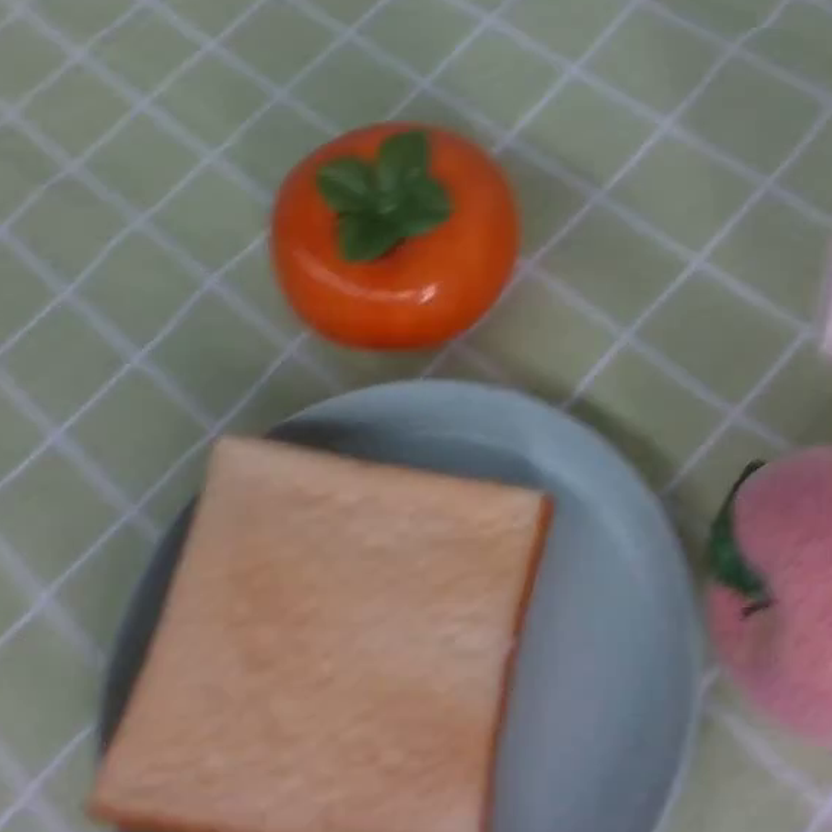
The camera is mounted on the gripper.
the persimmon at (392, 203) grip opening (centimeters) = 9
